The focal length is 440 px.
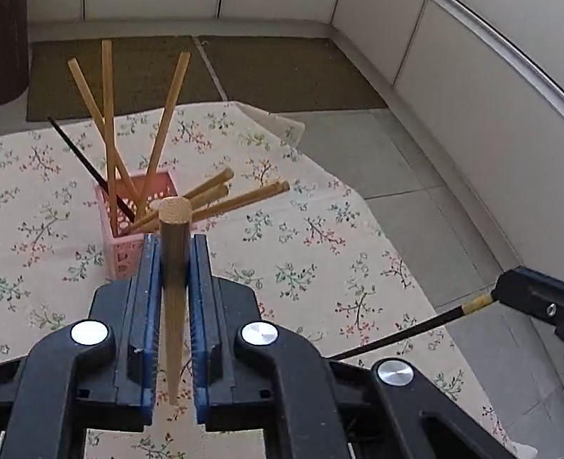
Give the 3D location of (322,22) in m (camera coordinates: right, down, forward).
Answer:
(0.158, -0.677, 1.349)

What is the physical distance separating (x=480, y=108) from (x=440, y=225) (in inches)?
11.01

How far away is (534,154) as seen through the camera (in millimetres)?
782

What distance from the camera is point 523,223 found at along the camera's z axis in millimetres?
843

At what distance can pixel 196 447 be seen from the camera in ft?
1.13

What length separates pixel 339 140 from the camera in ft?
3.60

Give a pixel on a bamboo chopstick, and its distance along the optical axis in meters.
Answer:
(175, 303), 0.118 meters

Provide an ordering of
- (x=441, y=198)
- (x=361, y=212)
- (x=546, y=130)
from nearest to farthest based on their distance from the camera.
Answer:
(x=361, y=212)
(x=546, y=130)
(x=441, y=198)

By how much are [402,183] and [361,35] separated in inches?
19.90

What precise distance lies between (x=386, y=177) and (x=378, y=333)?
647 millimetres

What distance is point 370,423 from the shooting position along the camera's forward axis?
7.5 cm

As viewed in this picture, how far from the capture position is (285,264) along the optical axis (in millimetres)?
492

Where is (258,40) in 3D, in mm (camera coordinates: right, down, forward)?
(-60, -607, 1324)

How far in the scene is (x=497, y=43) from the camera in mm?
799

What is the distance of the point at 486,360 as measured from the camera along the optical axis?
789 millimetres

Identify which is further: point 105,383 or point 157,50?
point 157,50

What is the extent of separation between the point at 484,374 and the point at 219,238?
24.50 inches

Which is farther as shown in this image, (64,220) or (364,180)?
(364,180)
